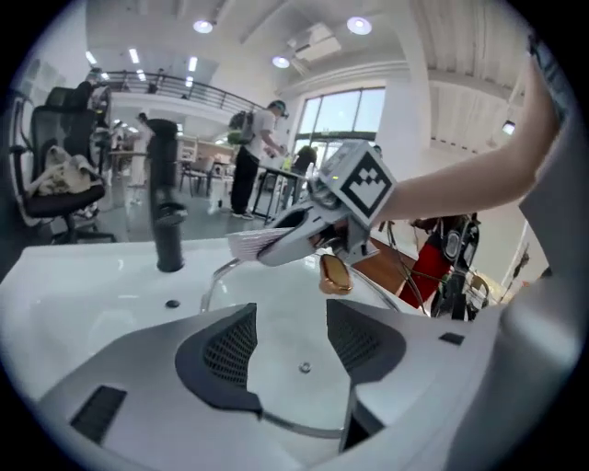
<question>Please report the distance between the lens and the knob located at 334,273. Reply in plain English.</question>
<answer>The knob located at 334,273 has a depth from the camera of 0.5 feet.</answer>
<question>Of the surface at 363,131 and the surface at 291,131, which one is farther from the camera? Reply in plain English.</question>
<answer>Of the surface at 291,131 and the surface at 363,131, the more distant from the viewpoint is the surface at 291,131.</answer>
<question>the camera and the surface at 299,137 more than 30 feet apart?</question>
<answer>No</answer>
<question>Of the two, the surface at 338,123 and the surface at 307,134, which one is farther back? Reply in plain English.</question>
<answer>Of the surface at 338,123 and the surface at 307,134, the more distant from the viewpoint is the surface at 307,134.</answer>
<question>Depth to the surface at 285,123, please. Reply in plain English.</question>
<answer>From the viewpoint of this photo, the surface at 285,123 is 16.1 feet away.</answer>
<question>Depth to the surface at 341,132, please. Reply in plain English.</question>
<answer>Measured from the camera, the surface at 341,132 is 11.9 feet away.</answer>
<question>What's the 3D distance the surface at 338,123 to the knob located at 334,273? Reply in plain English.</question>
<answer>The distance separating the surface at 338,123 and the knob located at 334,273 is roughly 17.1 feet.</answer>
